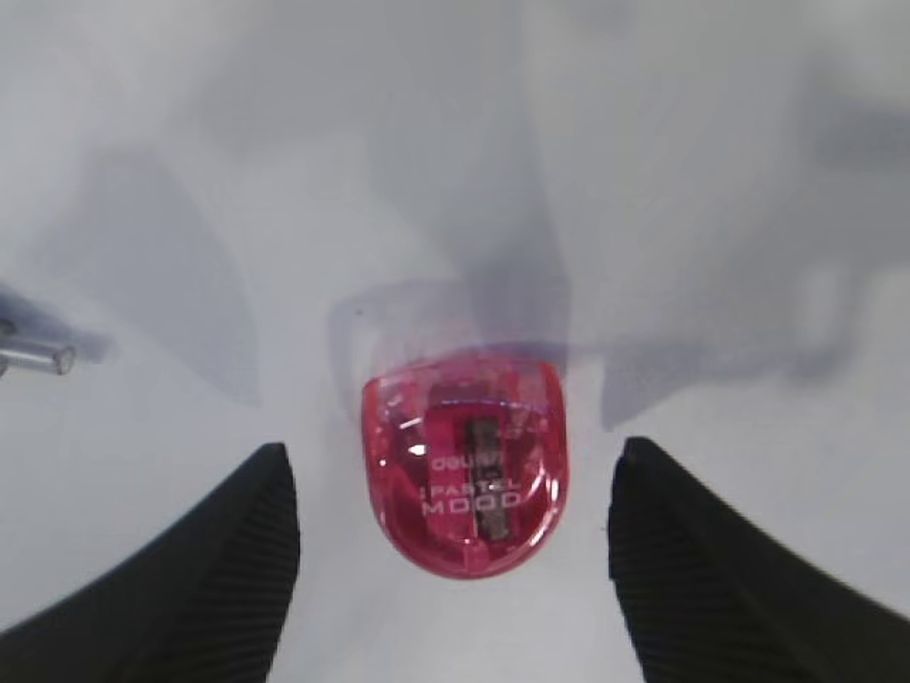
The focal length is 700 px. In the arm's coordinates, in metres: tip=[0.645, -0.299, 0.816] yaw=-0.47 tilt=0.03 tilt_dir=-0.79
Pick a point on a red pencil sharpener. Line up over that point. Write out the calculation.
Red pencil sharpener: pixel (465, 454)
Going straight down, the gripper lands at: (451, 460)
Offset right in the picture ≈ 0.003 m
Offset up in the picture ≈ 0.000 m
Picture right, in the arm's axes = (cos(yaw), sin(yaw)) = (cos(-0.47), sin(-0.47)) = (0.892, -0.453)
Picture up, in the arm's axes = (-sin(yaw), cos(yaw)) = (0.453, 0.892)
Move = offset right * picture right + offset up * picture up = 0.003 * (0.892, -0.453) + 0.000 * (0.453, 0.892) = (0.003, -0.001) m
New position = tip + move = (0.645, -0.299) + (0.003, -0.001) = (0.648, -0.300) m
Length of the move = sqrt(0.003^2 + (-0.001)^2) = 0.003 m
Lined up to begin with (within 0.02 m)? 0.003 < 0.02, so yes
